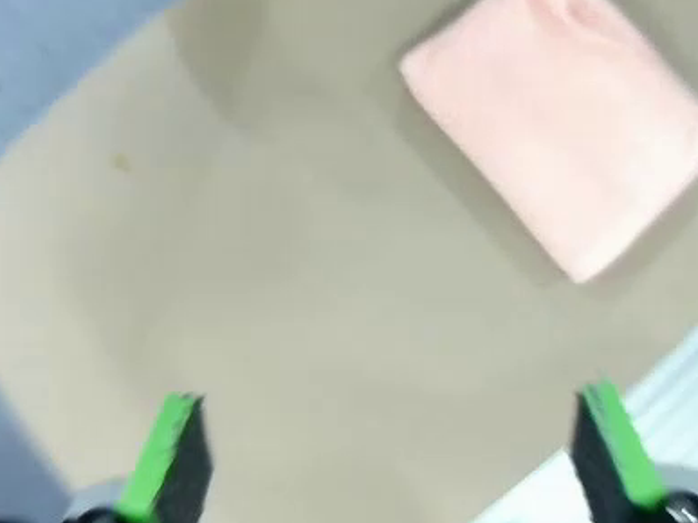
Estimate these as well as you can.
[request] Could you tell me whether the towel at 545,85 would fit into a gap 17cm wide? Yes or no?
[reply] no
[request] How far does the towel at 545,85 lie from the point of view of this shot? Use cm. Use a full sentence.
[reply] Measured from the camera, the towel at 545,85 is 57.8cm away.
